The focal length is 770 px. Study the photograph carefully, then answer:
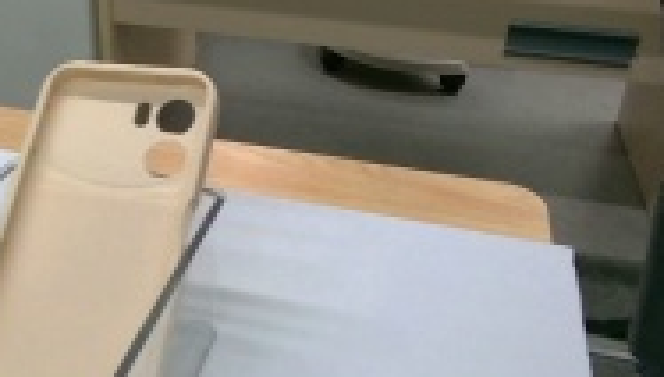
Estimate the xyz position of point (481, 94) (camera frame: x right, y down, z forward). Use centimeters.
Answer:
(39.8, -26.1, 220.8)

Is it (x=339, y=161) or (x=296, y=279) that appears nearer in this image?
(x=296, y=279)

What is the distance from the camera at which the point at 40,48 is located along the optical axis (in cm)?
160.6

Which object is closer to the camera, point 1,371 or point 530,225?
point 1,371

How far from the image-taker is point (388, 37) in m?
1.501

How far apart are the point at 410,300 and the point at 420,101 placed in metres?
1.799

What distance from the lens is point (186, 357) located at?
0.332m

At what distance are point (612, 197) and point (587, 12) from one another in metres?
0.521

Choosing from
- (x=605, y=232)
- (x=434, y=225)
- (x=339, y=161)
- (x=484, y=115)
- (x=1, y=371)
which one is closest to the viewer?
(x=1, y=371)

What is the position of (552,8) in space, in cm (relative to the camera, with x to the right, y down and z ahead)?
(37.7, -31.6, 141.9)

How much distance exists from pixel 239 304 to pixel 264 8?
3.986ft

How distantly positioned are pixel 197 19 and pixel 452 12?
0.501 metres

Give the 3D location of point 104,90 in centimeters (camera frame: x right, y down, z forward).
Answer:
(-10.3, -4.4, 33.7)

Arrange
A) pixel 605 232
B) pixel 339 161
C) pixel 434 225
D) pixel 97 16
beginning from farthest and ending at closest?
1. pixel 605 232
2. pixel 97 16
3. pixel 339 161
4. pixel 434 225

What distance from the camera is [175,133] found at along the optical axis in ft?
1.080

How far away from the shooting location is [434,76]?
2.215 m

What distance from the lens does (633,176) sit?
1876 mm

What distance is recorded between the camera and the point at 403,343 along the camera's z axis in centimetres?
35.8

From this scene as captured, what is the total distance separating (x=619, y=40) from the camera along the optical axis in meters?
1.434

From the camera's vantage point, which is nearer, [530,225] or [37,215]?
[37,215]

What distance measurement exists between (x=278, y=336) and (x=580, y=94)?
6.734 feet

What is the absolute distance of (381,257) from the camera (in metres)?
0.413

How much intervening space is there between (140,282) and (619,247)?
4.830 ft
